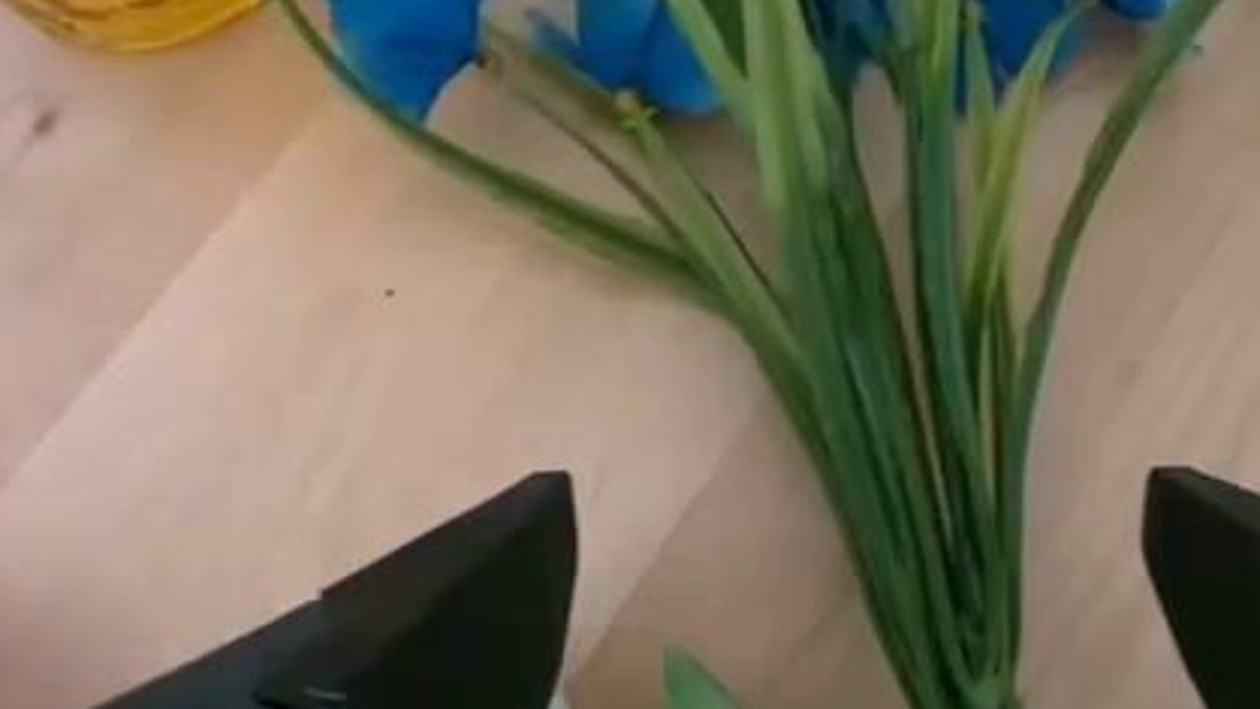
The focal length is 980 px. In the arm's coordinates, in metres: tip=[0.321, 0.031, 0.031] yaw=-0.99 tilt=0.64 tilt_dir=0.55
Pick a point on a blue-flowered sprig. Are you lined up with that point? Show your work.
Blue-flowered sprig: pixel (848, 257)
Where the gripper would land, going straight down: (829, 553)
Gap right in the picture ≈ 0.001 m
Gap up in the picture ≈ 0.036 m
Picture right, in the arm's axes = (cos(yaw), sin(yaw)) = (cos(-0.99), sin(-0.99)) = (0.549, -0.836)
Picture up, in the arm's axes = (-sin(yaw), cos(yaw)) = (0.836, 0.549)
Move = gap right · picture right + gap up · picture up = 0.001 · (0.549, -0.836) + 0.036 · (0.836, 0.549) = (0.031, 0.019) m
Target = tip + move = (0.321, 0.031) + (0.031, 0.019) = (0.352, 0.050) m
Length of the move = √(0.031² + 0.019²) = 0.036 m
Lined up (within 0.02 m)? 0.036 ≥ 0.02, so no
